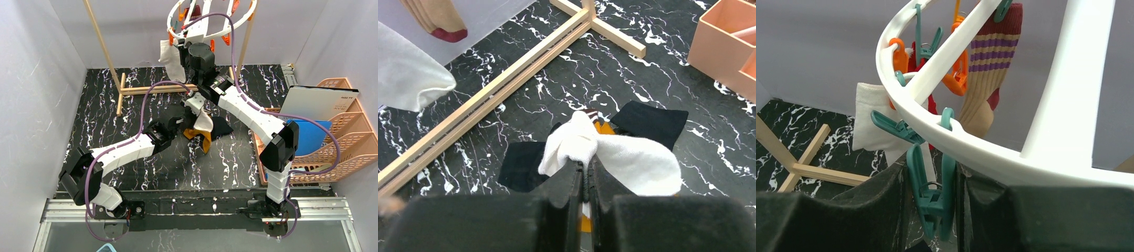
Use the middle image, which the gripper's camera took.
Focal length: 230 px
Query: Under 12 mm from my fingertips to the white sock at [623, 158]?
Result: No
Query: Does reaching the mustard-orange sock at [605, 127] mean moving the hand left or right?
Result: Right
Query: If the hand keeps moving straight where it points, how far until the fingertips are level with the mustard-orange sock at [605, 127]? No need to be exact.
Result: 117 mm
